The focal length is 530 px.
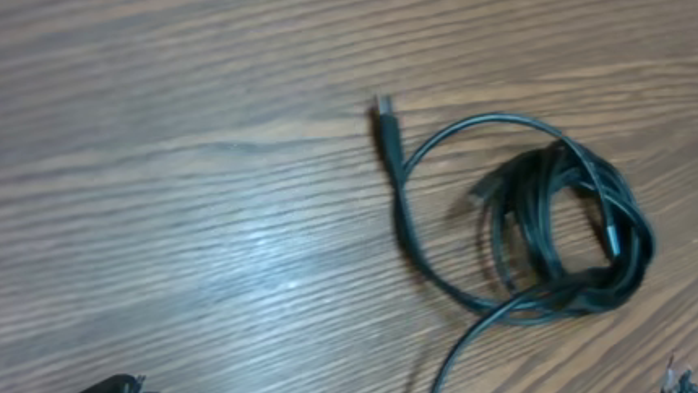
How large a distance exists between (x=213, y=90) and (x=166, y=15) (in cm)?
4.6

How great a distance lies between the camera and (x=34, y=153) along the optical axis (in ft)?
0.813

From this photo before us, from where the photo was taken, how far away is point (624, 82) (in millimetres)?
374

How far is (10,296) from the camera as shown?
0.228 m

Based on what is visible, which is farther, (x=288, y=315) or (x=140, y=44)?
(x=140, y=44)

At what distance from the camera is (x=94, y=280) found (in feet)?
0.781

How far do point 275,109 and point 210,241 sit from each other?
0.256ft

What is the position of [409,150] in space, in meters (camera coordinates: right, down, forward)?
(0.036, -0.026, 0.303)

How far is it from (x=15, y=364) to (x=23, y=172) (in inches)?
3.17

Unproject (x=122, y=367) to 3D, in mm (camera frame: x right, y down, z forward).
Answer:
(-95, 73, 230)

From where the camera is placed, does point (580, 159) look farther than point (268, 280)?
Yes

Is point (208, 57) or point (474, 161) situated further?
point (474, 161)

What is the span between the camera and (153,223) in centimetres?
25.2

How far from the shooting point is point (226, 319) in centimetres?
24.8

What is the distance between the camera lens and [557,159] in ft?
0.985

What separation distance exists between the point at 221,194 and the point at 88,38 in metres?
0.098

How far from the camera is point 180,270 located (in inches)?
9.80

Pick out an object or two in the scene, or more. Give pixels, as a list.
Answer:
- cables (546, 229)
